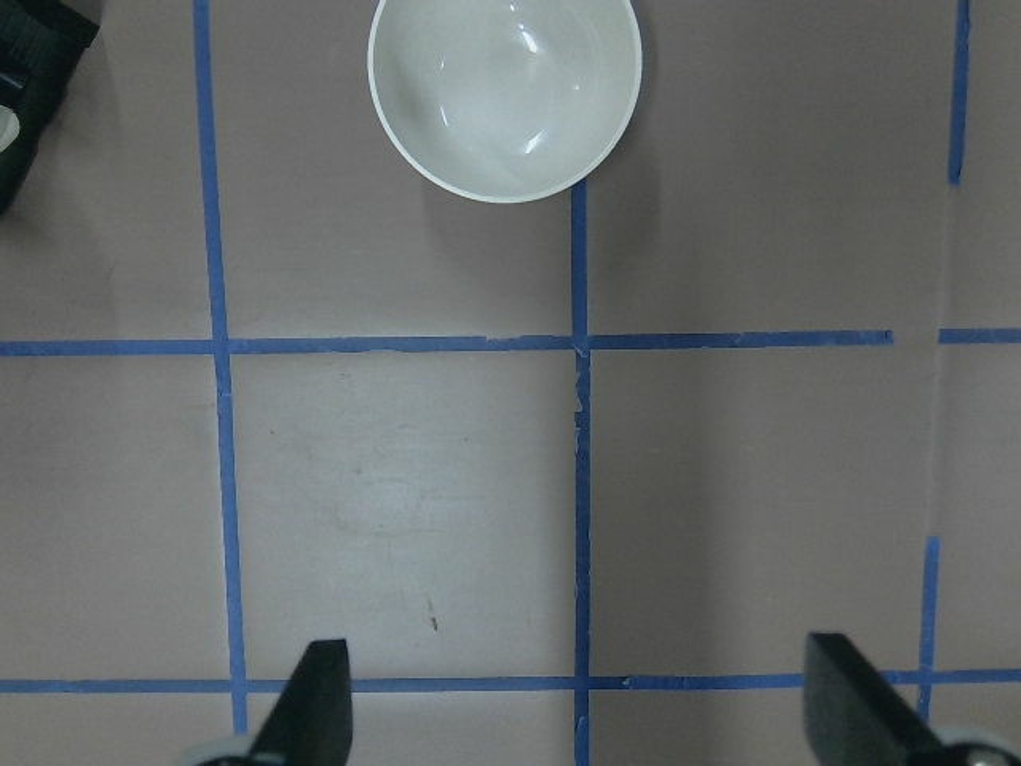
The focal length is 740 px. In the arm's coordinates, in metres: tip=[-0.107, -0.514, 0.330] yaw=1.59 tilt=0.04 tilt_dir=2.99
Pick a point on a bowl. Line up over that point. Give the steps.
Bowl: at (504, 96)
Going straight down, the gripper lands at: (533, 434)
Offset right in the picture ≈ -0.016 m
Offset up in the picture ≈ 0.220 m
Picture right, in the arm's axes = (cos(yaw), sin(yaw)) = (cos(1.59), sin(1.59)) = (-0.019, 1.000)
Picture up, in the arm's axes = (-sin(yaw), cos(yaw)) = (-1.000, -0.019)
Move = offset right × picture right + offset up × picture up = -0.016 × (-0.019, 1.000) + 0.220 × (-1.000, -0.019) = (-0.220, -0.020) m
Goal = tip + move = (-0.107, -0.514) + (-0.220, -0.020) = (-0.327, -0.534) m
Distance to move = √((-0.220)² + (-0.020)²) = 0.221 m
Lined up already (within 0.02 m)? 0.221 ≥ 0.02, so no
